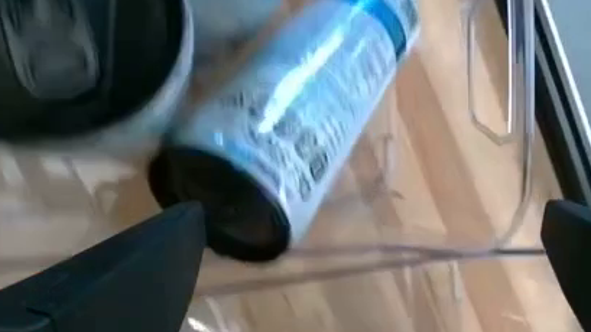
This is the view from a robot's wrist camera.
<question>Of point x=195, y=225 and the blue-labelled can @ x=296, y=116, which has the smaller depth?</question>
<answer>point x=195, y=225</answer>
<question>Hey, which is nearer the camera, point x=383, y=221 or point x=283, y=121?</question>
<answer>point x=283, y=121</answer>
<question>From where this photo was taken, how far away is point x=470, y=325?</question>
<answer>299 mm</answer>
<question>Depth reading at point x=570, y=234?</question>
<answer>92 mm</answer>
<question>Tell me how far into the scene point x=101, y=300 sits, measured from the camera.</question>
<answer>71 mm</answer>
<question>Less than 200 mm between the lens and point x=308, y=290? Return a boolean.</question>
<answer>false</answer>
<question>Between point x=470, y=325 and the blue-labelled can @ x=296, y=116, how far is it?</question>
<answer>216 mm</answer>
